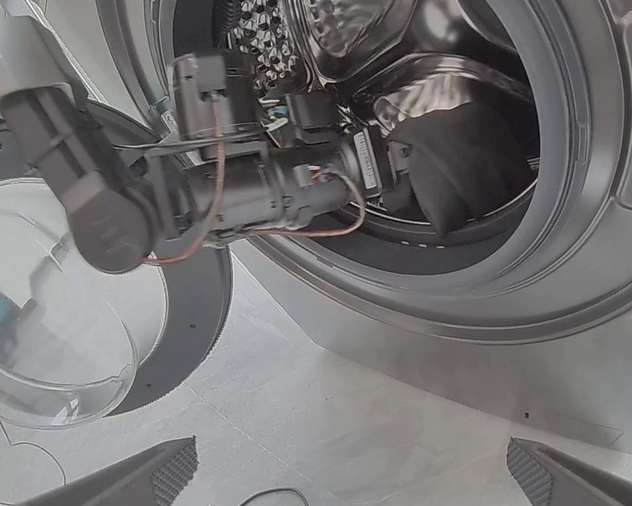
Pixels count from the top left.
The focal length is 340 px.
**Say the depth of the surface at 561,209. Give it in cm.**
15.1 cm

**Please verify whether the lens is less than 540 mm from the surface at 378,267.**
yep

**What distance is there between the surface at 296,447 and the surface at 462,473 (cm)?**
30.0 cm

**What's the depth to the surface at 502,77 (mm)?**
356 mm

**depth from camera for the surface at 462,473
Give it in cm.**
40.5 cm

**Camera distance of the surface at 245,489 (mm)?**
544 mm

